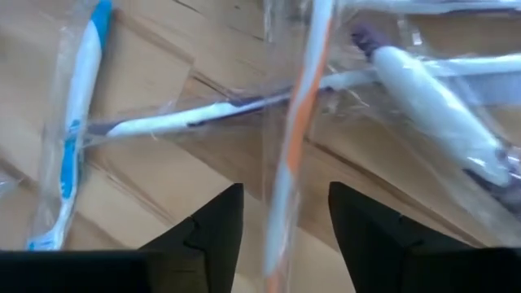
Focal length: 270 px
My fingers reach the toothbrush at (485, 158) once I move 6.5 cm to the right, 2.0 cm up and 1.2 cm back.
